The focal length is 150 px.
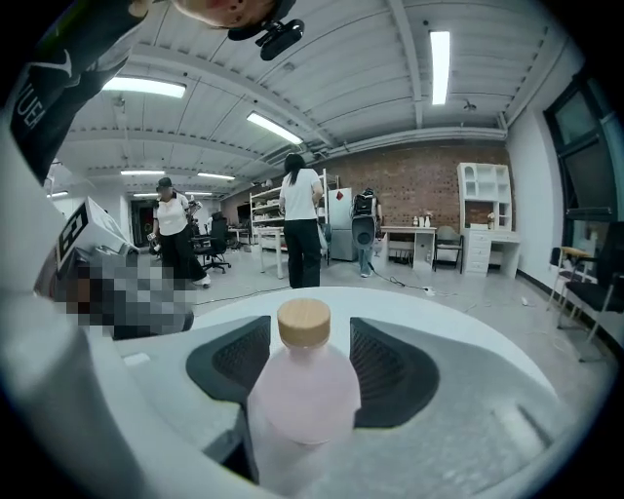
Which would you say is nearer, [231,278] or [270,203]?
[231,278]

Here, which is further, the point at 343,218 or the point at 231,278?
the point at 343,218

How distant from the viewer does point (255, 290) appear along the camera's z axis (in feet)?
6.003

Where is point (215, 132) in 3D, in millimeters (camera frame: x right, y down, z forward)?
(-1959, -2397, 2318)

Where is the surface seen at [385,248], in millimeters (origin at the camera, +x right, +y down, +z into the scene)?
(1408, 30, 2562)

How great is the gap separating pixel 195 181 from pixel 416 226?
7.300 meters

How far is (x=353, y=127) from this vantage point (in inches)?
99.84

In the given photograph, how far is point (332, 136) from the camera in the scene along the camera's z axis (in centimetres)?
295.5

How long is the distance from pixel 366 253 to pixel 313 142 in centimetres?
297.9

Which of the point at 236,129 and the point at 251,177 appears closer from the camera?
the point at 236,129

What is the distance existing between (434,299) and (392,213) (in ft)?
6.804

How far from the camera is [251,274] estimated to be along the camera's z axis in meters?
2.499

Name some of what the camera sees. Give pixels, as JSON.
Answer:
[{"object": "ribbed ceiling", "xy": [342, 69]}]

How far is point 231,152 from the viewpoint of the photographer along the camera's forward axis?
3074mm

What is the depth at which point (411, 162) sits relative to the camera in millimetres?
2420

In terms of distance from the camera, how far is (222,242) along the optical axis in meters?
2.612

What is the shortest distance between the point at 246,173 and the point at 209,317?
5664 millimetres

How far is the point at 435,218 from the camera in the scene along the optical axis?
2.342 m
